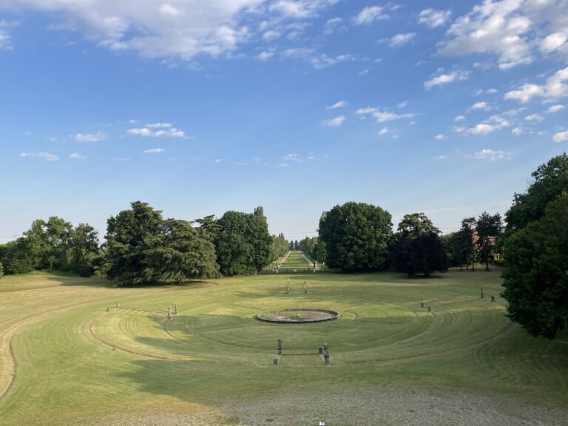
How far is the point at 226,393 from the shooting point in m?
16.2

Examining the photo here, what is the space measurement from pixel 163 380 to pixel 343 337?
1513cm

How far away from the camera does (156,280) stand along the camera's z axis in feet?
211

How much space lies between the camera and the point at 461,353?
22.5m

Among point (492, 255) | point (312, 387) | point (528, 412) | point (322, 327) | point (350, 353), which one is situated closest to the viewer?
point (528, 412)

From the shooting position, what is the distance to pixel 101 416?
14070 mm

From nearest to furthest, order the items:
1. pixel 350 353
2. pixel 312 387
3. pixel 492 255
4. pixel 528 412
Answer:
1. pixel 528 412
2. pixel 312 387
3. pixel 350 353
4. pixel 492 255

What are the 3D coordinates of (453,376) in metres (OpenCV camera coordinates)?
(7.80, 7.50, 17.95)

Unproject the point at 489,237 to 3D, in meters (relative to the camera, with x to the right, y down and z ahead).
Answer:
(38.16, 4.47, 72.62)

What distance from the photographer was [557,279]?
19250 mm

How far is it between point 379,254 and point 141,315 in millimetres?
48495

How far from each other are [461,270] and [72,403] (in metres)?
73.2

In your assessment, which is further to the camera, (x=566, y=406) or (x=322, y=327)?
(x=322, y=327)

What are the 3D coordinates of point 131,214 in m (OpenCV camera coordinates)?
(-26.61, 0.19, 68.06)

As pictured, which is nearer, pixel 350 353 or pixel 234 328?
pixel 350 353

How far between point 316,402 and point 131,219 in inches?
2381

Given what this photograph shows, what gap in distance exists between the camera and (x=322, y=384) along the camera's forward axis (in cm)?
1683

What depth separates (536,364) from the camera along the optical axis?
19812mm

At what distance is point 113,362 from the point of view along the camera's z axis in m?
22.2

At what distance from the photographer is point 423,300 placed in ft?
139

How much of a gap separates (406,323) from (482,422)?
21270 mm

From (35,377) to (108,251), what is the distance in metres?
47.8

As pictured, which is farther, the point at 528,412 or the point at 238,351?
the point at 238,351
